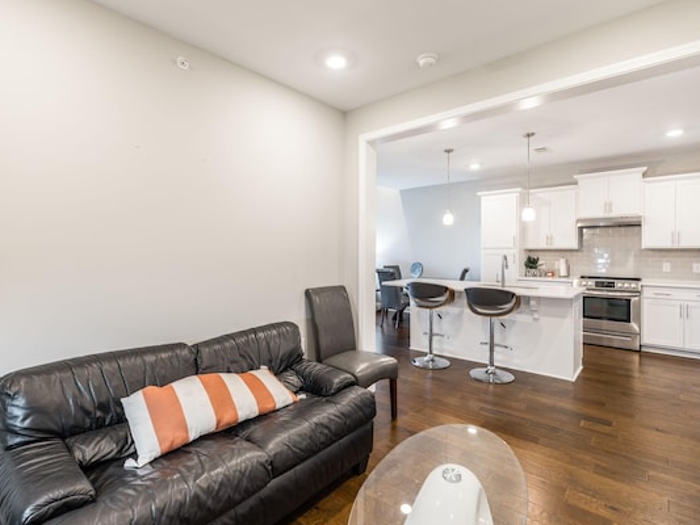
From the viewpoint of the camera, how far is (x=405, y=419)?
3.04m

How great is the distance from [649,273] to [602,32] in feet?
14.9

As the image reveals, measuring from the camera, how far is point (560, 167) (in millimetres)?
5892

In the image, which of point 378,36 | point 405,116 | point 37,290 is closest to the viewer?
point 37,290

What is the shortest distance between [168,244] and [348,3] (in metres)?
1.84

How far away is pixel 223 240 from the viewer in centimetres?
265

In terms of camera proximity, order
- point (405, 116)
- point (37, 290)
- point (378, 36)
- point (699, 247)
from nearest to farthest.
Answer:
point (37, 290) → point (378, 36) → point (405, 116) → point (699, 247)

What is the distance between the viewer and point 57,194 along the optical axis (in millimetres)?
1945

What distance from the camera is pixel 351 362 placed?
280 centimetres

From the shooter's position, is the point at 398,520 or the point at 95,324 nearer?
the point at 398,520

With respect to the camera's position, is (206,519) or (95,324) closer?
(206,519)

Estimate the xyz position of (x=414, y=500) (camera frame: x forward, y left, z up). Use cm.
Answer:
(153, -28, -101)

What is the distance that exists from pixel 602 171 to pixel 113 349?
6518 mm

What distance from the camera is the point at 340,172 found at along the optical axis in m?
3.56

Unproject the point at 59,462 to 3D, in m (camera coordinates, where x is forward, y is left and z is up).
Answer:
(1.46, 1.15, -0.80)

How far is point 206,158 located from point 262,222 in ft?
2.06

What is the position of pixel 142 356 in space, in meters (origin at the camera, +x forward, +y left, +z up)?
(2.03, 1.15, -0.52)

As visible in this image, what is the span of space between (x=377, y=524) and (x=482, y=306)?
2883mm

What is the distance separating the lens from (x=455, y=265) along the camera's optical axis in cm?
740

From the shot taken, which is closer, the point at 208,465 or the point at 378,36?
the point at 208,465

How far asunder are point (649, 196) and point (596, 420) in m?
3.73

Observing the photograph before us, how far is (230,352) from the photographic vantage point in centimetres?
237

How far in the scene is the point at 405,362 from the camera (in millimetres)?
4506
